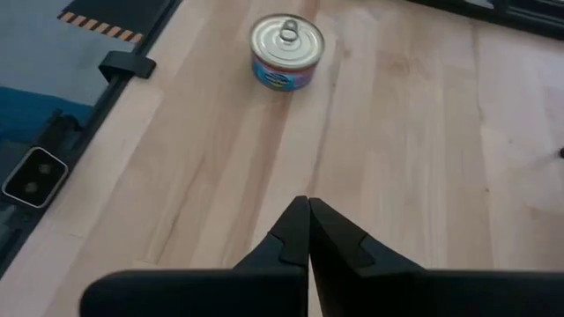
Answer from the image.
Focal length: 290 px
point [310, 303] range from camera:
24.5 cm.
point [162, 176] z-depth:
27.9 cm.
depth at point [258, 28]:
32.5 cm.
